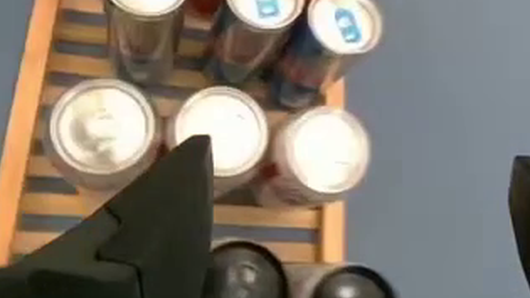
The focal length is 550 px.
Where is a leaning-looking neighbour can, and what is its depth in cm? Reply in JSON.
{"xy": [259, 12], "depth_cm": 34.6}
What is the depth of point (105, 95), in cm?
31.0
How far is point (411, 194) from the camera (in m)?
0.507
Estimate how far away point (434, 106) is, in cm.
54.6
